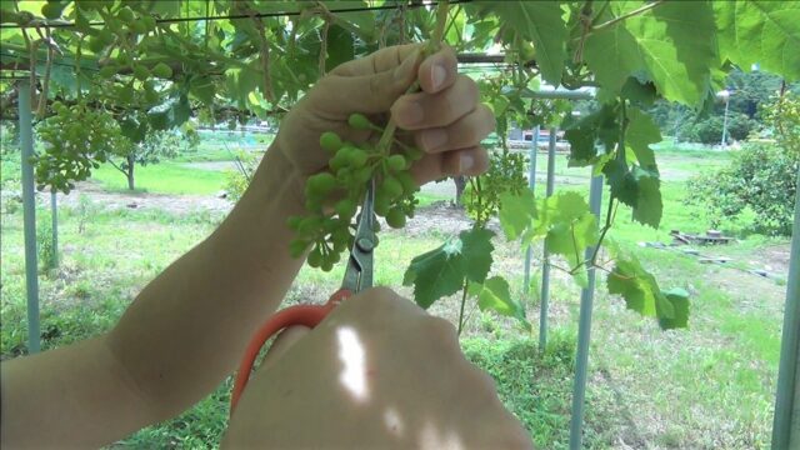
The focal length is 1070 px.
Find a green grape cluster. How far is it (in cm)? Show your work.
Pixel: (350, 193)
Edges: (296, 256), (398, 141)
Apparent size = sqrt((398 - 296)^2 + (256 - 141)^2) = 154 px
Actual size ≈ 9.5 cm
Depth = focal length * actual size / apparent size = 1070 * 9.5 / 154 = 66.0 cm
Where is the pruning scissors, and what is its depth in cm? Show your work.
Pixel: (318, 313)
Edges: (230, 410), (373, 180)
Apparent size = sqrt((373 - 230)^2 + (410 - 180)^2) = 271 px
Actual size ≈ 17.8 cm
Depth = focal length * actual size / apparent size = 1070 * 17.8 / 271 = 70.3 cm
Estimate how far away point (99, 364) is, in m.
0.91
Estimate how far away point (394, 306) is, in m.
0.62
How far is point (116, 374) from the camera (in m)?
0.92
